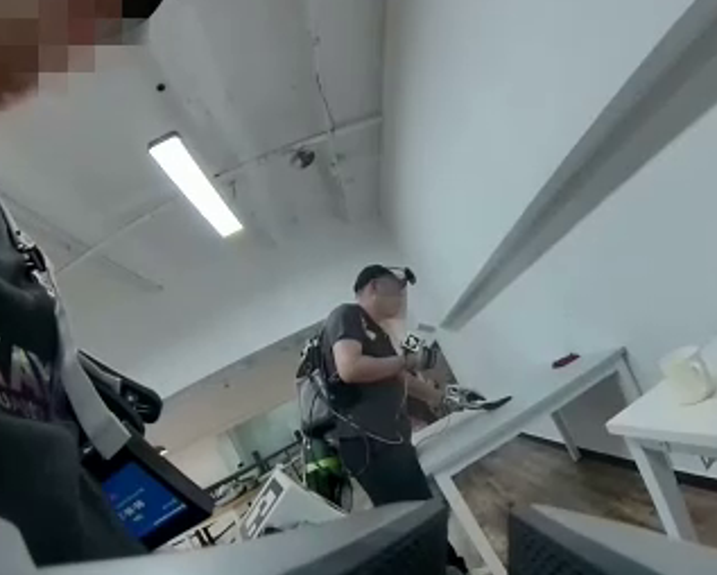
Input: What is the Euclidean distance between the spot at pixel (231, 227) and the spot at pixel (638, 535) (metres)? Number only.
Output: 3.24
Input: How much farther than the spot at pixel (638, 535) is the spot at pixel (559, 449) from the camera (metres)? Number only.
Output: 2.01
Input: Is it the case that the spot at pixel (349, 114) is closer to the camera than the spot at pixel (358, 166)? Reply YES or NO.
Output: YES.
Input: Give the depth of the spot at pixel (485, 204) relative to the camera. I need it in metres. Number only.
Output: 1.65
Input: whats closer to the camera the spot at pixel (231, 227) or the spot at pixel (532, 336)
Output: spot at pixel (532, 336)
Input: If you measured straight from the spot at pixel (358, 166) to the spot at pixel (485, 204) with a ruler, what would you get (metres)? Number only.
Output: 1.97
